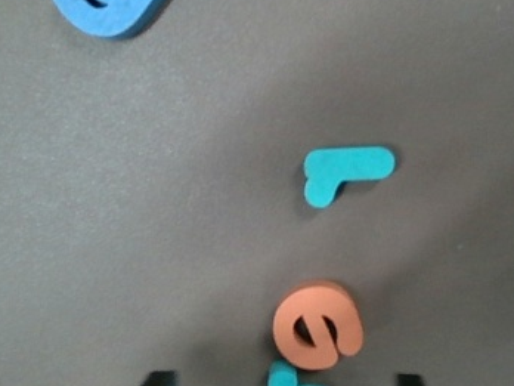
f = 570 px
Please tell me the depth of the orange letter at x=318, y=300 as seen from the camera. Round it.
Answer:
About 17 centimetres from the camera.
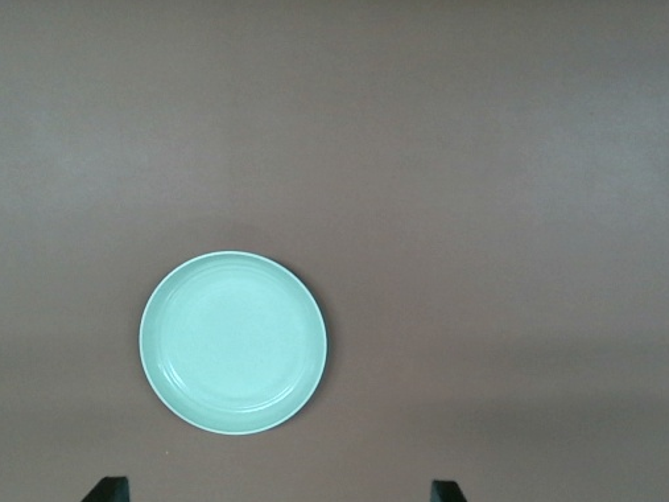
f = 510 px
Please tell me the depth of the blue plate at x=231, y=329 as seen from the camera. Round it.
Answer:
About 56 centimetres from the camera.
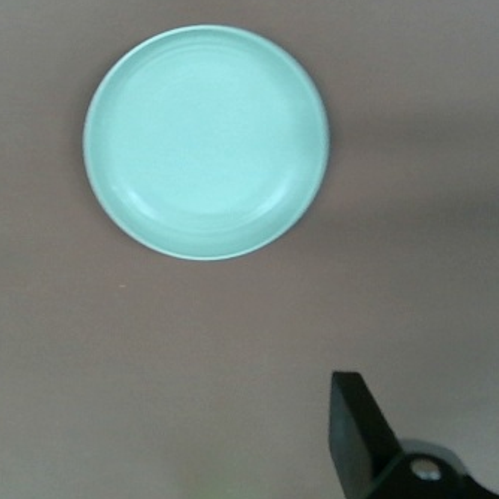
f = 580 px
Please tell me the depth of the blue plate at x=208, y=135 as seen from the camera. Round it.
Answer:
About 49 centimetres from the camera.
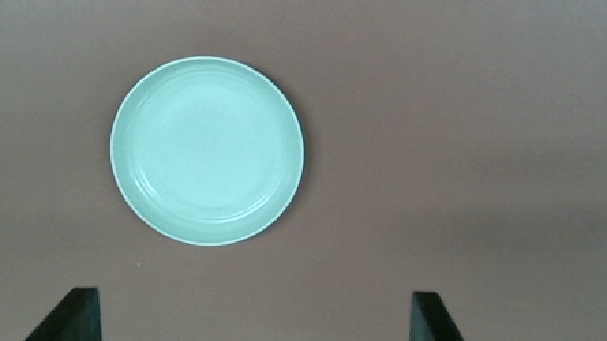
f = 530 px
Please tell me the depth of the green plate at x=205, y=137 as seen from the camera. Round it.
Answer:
About 56 centimetres from the camera.
